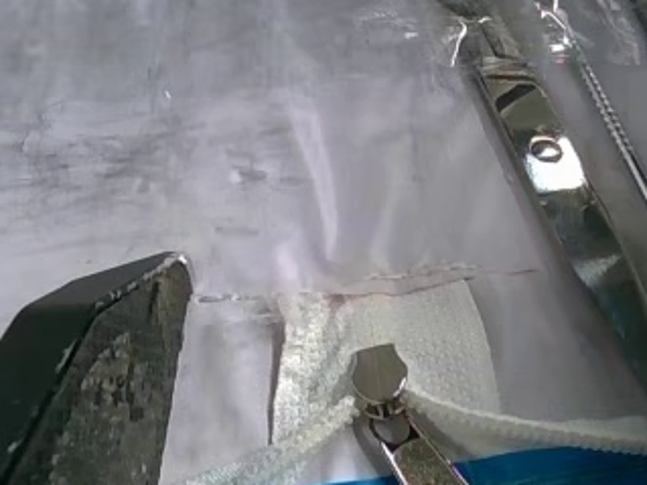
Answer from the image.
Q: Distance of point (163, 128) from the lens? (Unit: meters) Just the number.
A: 0.120
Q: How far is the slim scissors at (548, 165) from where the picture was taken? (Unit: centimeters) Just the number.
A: 11.2
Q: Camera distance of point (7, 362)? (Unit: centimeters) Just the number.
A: 7.1
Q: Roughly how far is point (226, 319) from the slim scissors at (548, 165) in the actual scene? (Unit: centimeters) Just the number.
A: 5.0
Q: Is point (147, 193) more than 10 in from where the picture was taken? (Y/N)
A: N
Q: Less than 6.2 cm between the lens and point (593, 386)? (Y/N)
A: N
